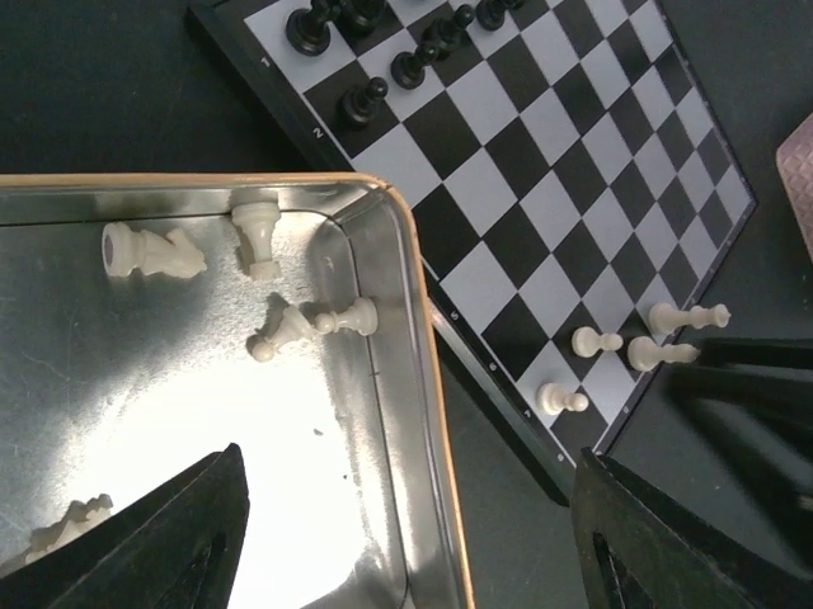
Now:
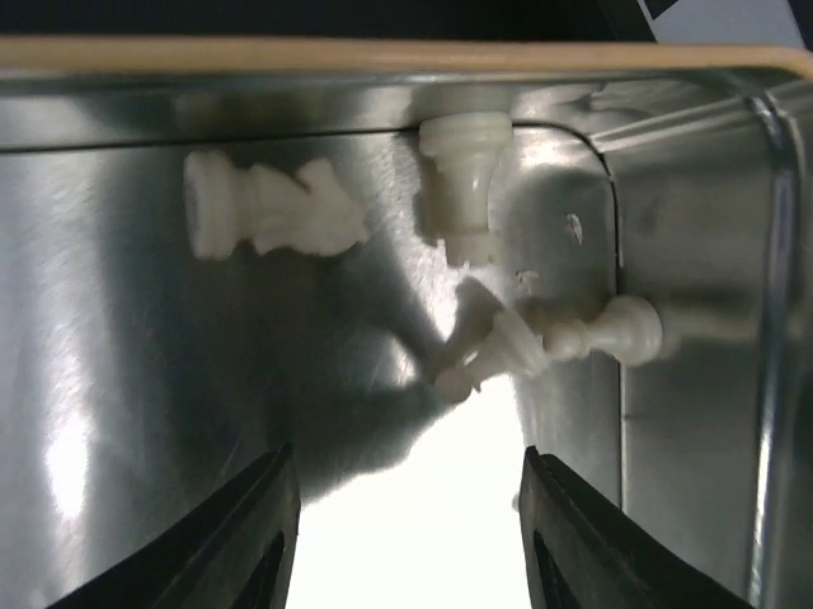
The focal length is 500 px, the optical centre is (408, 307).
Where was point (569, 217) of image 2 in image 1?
[325, 258]
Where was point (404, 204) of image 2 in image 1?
[228, 252]
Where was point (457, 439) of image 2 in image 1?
[270, 387]
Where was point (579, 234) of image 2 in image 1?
[332, 266]
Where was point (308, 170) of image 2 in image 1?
[172, 234]
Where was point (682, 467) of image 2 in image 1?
[395, 385]
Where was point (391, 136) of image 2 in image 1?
[218, 217]
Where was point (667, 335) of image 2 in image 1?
[381, 318]
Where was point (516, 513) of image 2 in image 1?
[313, 435]
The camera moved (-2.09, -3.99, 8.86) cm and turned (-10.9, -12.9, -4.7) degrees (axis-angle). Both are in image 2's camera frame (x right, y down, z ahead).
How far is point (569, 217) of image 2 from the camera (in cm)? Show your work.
In image 1: (325, 258)
Lens distortion: small
With the camera's turn undone = (325, 258) rotated by (10.9, 12.9, 4.7) degrees = (446, 158)
Disparity in x = 446 − 569 = -123 px
Pixels from centre = 446 − 408 = 38 px
Depth = (focal length × move right − pixels from centre × move ahead) ÷ disparity = (500 × (-2.09) − 38 × 8.86) ÷ (-123) = (-1045 − 336.68) ÷ (-123) = -1381.68 ÷ (-123) = 11.2 cm
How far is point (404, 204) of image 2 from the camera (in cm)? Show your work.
In image 1: (228, 252)
Lens distortion: small
With the camera's turn undone = (228, 252) rotated by (10.9, 12.9, 4.7) degrees = (352, 148)
Disparity in y = 148 − 204 = -56 px
Pixels from centre = 148 − 307 = -159 px
Depth = (focal length × move down − pixels from centre × move ahead) ÷ disparity = (500 × (-3.99) − (-159) × 8.86) ÷ (-56) = (-1995 − (-1408.74)) ÷ (-56) = -586.26 ÷ (-56) = 10.5 cm
